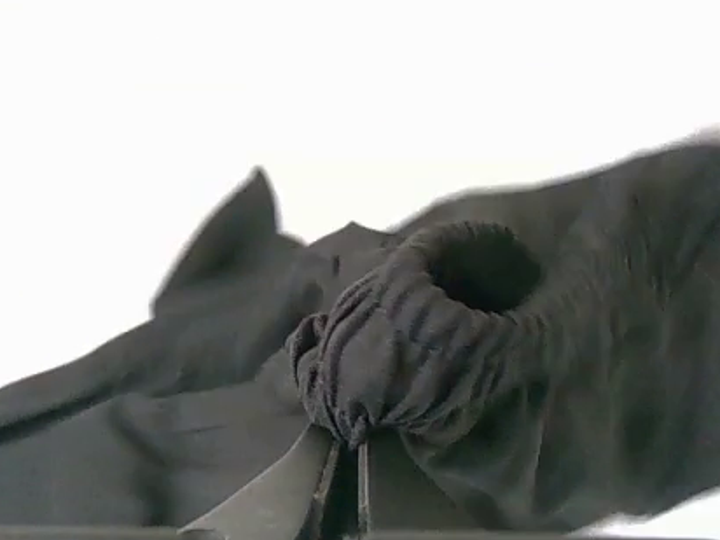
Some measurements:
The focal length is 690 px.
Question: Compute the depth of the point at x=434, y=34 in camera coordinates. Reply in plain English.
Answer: From the viewpoint of this photo, the point at x=434, y=34 is 18.8 in away.

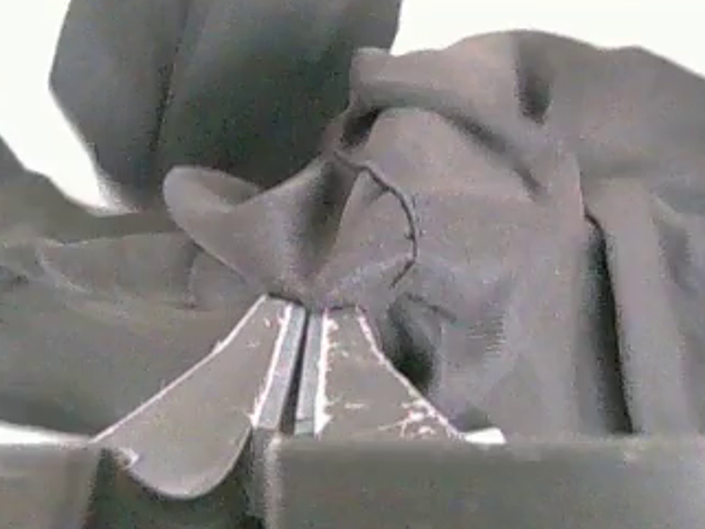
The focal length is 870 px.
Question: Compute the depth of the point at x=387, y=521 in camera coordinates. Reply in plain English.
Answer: From the viewpoint of this photo, the point at x=387, y=521 is 1.3 in away.

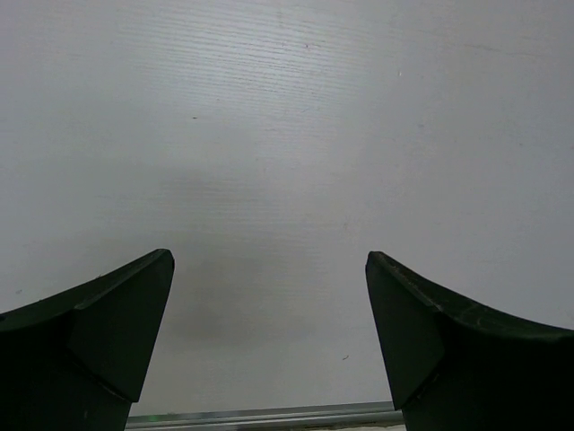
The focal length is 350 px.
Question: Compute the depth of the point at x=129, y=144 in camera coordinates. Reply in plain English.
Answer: From the viewpoint of this photo, the point at x=129, y=144 is 11.8 in away.

